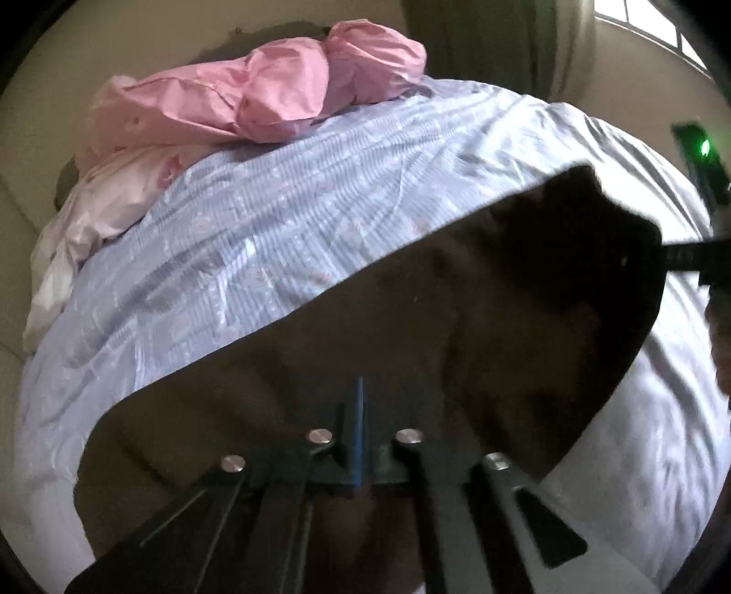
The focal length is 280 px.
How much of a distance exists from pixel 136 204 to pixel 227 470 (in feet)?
1.874

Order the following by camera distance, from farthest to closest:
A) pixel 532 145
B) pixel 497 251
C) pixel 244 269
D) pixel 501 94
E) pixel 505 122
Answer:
pixel 501 94 → pixel 505 122 → pixel 532 145 → pixel 244 269 → pixel 497 251

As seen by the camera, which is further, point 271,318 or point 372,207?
point 372,207

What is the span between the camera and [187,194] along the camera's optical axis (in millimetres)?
340

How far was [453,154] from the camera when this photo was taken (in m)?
0.325

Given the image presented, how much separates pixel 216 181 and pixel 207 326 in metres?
0.237

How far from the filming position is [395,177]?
313 millimetres

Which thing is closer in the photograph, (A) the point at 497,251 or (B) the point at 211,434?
(B) the point at 211,434

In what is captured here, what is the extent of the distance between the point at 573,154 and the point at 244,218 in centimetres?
48.9

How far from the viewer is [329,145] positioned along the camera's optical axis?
327 millimetres

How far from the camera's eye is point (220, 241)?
0.916ft

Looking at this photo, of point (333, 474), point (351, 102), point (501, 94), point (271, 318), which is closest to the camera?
point (333, 474)

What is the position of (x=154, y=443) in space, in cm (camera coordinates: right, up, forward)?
(-14.7, -9.4, 14.2)

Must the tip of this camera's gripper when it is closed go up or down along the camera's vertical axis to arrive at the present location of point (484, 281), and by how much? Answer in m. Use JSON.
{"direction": "up", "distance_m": 0.056}

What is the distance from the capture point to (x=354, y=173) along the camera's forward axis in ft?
1.040

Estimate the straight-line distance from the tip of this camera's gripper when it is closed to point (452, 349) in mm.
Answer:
67

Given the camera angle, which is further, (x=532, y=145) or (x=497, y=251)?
(x=532, y=145)

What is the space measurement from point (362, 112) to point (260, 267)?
0.471 m

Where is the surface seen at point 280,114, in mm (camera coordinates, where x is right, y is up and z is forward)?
(-126, 303, 342)

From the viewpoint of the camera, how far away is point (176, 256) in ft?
0.891

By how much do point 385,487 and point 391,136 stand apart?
406mm

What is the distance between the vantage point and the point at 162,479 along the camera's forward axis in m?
0.128

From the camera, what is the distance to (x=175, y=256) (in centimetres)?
27.1

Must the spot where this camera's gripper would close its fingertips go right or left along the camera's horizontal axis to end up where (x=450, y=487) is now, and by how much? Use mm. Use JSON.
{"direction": "right", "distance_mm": 22}

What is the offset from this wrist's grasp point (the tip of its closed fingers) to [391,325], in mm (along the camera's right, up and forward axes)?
(19, 25, 51)

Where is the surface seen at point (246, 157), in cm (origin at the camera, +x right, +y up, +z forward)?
(-19.4, 25.8, 39.4)

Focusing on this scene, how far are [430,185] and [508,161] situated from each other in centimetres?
12.7
